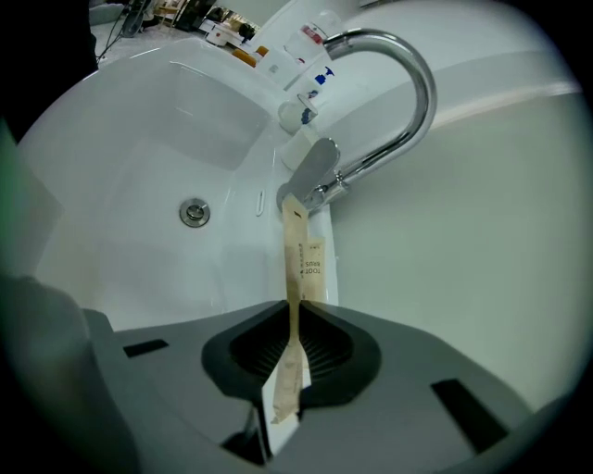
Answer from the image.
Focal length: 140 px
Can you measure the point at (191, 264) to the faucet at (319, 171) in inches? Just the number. 10.6
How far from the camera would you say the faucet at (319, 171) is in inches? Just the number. 5.1
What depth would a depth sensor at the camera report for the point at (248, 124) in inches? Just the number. 12.5
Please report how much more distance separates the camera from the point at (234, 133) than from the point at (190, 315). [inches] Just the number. 4.8
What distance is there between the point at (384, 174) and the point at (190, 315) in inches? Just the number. 22.7
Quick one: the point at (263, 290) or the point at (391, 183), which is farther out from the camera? point at (391, 183)
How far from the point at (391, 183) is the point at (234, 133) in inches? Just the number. 17.8
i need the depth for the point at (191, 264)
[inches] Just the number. 8.9
